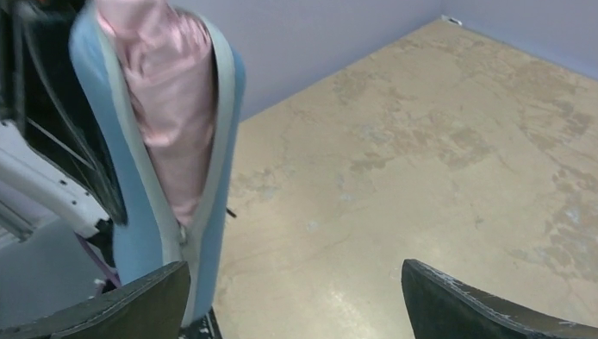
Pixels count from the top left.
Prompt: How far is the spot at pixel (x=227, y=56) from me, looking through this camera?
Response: The spot at pixel (x=227, y=56) has a depth from the camera of 16.1 cm.

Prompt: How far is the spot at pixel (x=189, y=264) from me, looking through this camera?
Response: The spot at pixel (x=189, y=264) has a depth from the camera of 20.0 cm.

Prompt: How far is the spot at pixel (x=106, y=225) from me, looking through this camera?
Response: The spot at pixel (x=106, y=225) has a depth from the camera of 46.9 cm.

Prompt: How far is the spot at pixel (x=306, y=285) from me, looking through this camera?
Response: The spot at pixel (x=306, y=285) has a depth from the camera of 50.6 cm.

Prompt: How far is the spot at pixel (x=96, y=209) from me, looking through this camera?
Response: The spot at pixel (x=96, y=209) has a depth from the camera of 46.3 cm.

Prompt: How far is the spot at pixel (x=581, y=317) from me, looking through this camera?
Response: The spot at pixel (x=581, y=317) has a depth from the camera of 38.9 cm.

